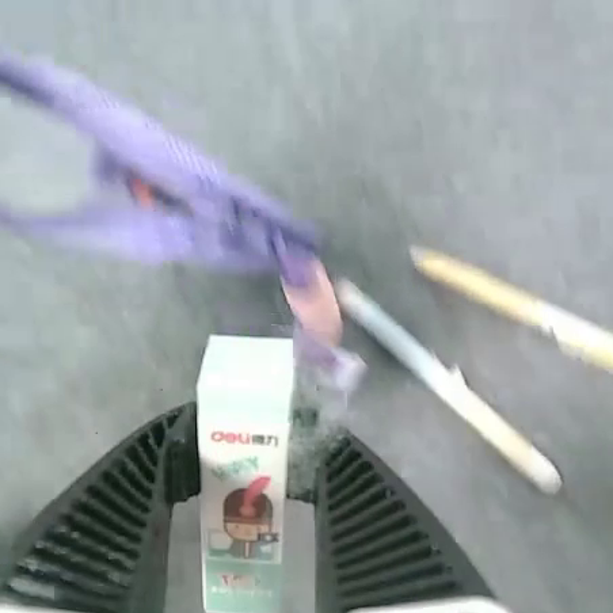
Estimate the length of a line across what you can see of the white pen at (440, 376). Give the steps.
Actual size ≈ 15.4 cm
Endpoints: (337, 282), (561, 487)
Apparent size = √((561 - 337)² + (487 - 282)²) = 304 px
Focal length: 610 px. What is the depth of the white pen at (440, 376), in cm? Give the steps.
Depth = focal length × actual size / apparent size = 610 × 15.4 / 304 = 30.9 cm
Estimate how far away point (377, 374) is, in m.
0.325
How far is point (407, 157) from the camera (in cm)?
36.8
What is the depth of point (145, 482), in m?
0.110
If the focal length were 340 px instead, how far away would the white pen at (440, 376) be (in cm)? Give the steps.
Depth = focal length × actual size / apparent size = 340 × 15.4 / 304 = 17.2 cm
